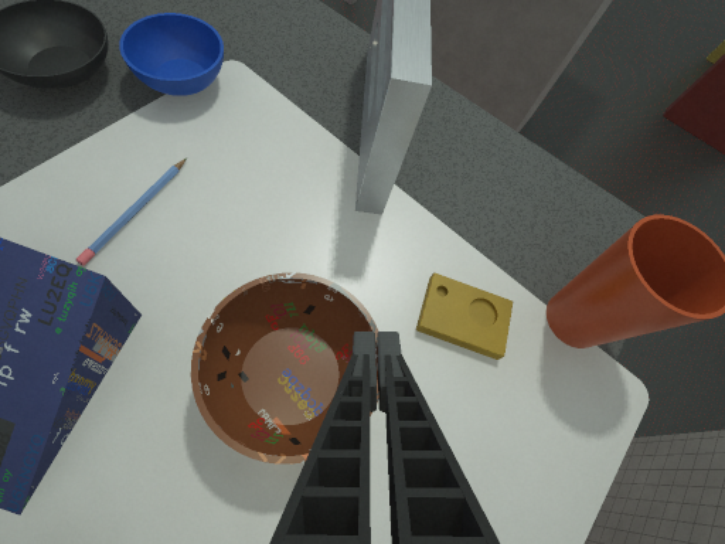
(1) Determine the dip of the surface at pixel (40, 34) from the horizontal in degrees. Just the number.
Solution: 40
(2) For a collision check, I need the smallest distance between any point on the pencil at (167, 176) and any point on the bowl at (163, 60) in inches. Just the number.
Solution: 2.5
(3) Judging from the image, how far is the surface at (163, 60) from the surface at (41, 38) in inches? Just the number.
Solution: 4.3
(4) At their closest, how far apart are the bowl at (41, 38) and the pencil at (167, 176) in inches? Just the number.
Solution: 4.3
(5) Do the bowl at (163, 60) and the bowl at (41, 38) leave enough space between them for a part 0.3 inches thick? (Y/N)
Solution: Y
